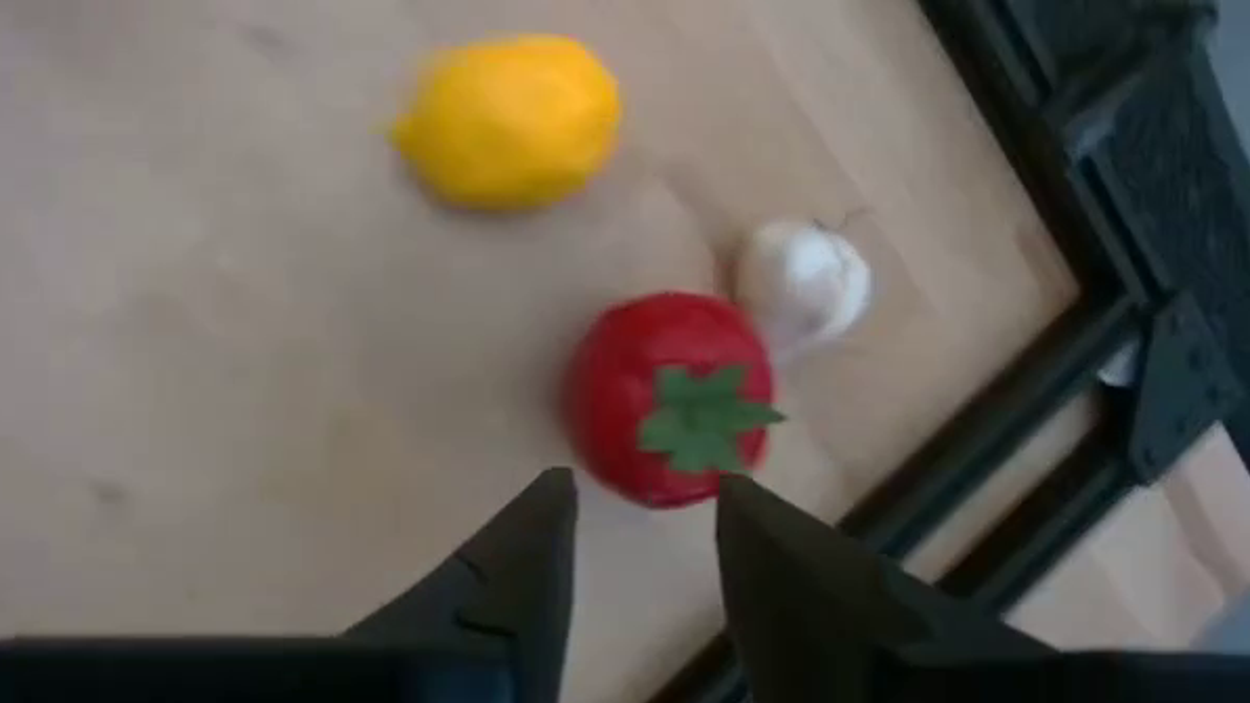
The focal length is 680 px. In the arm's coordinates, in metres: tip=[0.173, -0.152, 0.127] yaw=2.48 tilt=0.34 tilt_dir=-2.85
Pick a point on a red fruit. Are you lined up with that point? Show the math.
Red fruit: pixel (665, 397)
Going straight down, the gripper lands at: (543, 402)
Error right in the image ~ 0.026 m
Error up in the image ~ 0.007 m
Image right, in the arm's axes = (cos(yaw), sin(yaw)) = (cos(2.48), sin(2.48)) = (-0.789, 0.614)
Image up, in the arm's axes = (-sin(yaw), cos(yaw)) = (-0.614, -0.789)
Move = error right * image right + error up * image up = 0.026 * (-0.789, 0.614) + 0.007 * (-0.614, -0.789) = (-0.025, 0.010) m
New position = tip + move = (0.173, -0.152) + (-0.025, 0.010) = (0.148, -0.142) m
Distance to move = sqrt((-0.025)**2 + 0.010**2) = 0.027 m
Lined up (within 0.02 m)? 0.027 >= 0.02, so no
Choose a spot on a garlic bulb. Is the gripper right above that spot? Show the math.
Garlic bulb: pixel (802, 271)
Going straight down, the gripper lands at: (543, 402)
Error right in the image ~ 0.078 m
Error up in the image ~ 0.044 m
Image right, in the arm's axes = (cos(yaw), sin(yaw)) = (cos(2.48), sin(2.48)) = (-0.789, 0.614)
Image up, in the arm's axes = (-sin(yaw), cos(yaw)) = (-0.614, -0.789)
Move = error right * image right + error up * image up = 0.078 * (-0.789, 0.614) + 0.044 * (-0.614, -0.789) = (-0.089, 0.013) m
New position = tip + move = (0.173, -0.152) + (-0.089, 0.013) = (0.084, -0.139) m
Distance to move = sqrt((-0.089)**2 + 0.013**2) = 0.090 m
Lined up (within 0.02 m)? 0.090 >= 0.02, so no
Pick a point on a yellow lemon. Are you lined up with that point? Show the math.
Yellow lemon: pixel (508, 126)
Going straight down, the gripper lands at: (543, 402)
Error right in the image ~ -0.016 m
Error up in the image ~ 0.081 m
Image right, in the arm's axes = (cos(yaw), sin(yaw)) = (cos(2.48), sin(2.48)) = (-0.789, 0.614)
Image up, in the arm's axes = (-sin(yaw), cos(yaw)) = (-0.614, -0.789)
Move = error right * image right + error up * image up = -0.016 * (-0.789, 0.614) + 0.081 * (-0.614, -0.789) = (-0.037, -0.074) m
New position = tip + move = (0.173, -0.152) + (-0.037, -0.074) = (0.136, -0.226) m
Distance to move = sqrt((-0.037)**2 + (-0.074)**2) = 0.083 m
Lined up (within 0.02 m)? 0.083 >= 0.02, so no
